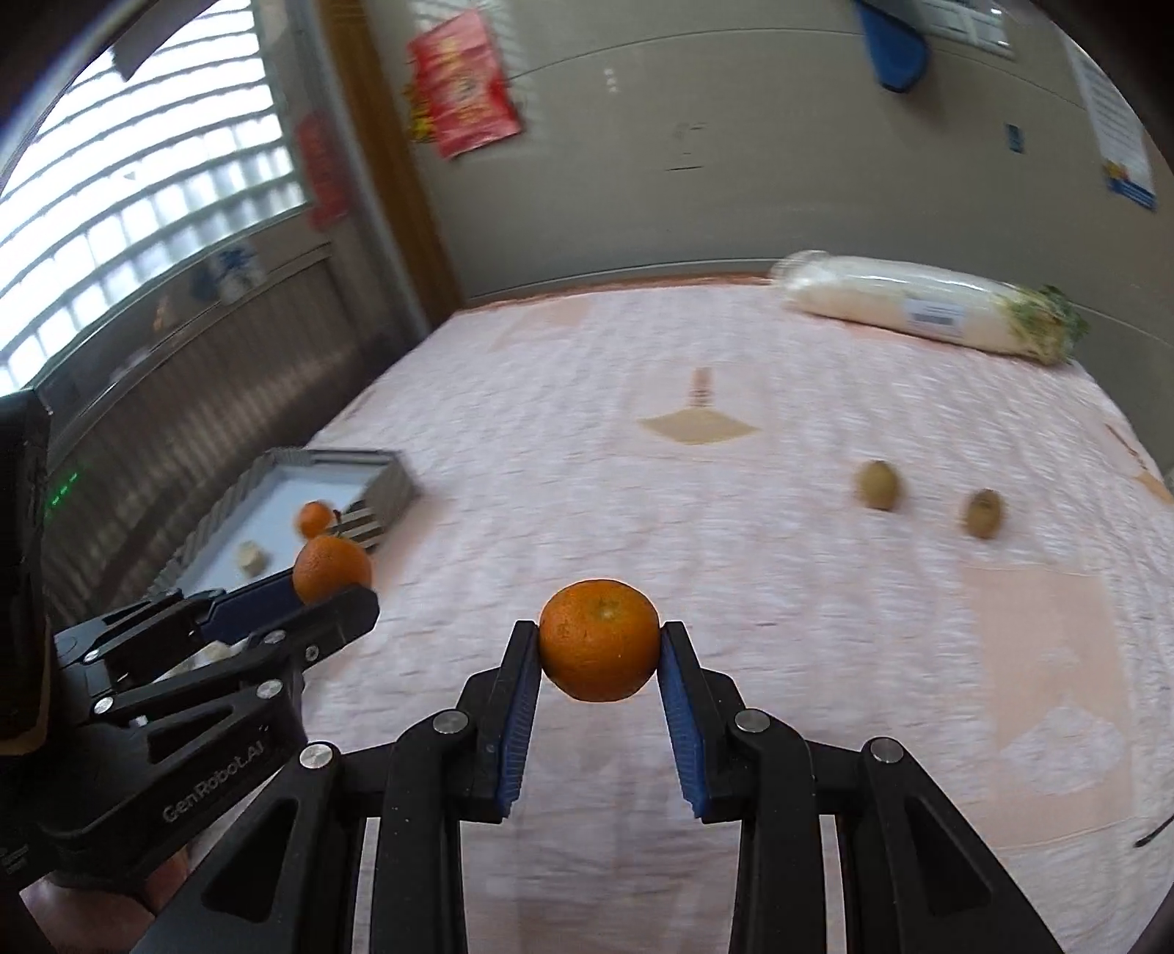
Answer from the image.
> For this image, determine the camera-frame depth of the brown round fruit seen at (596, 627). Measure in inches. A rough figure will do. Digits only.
4
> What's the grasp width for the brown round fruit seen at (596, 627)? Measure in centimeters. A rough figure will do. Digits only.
3
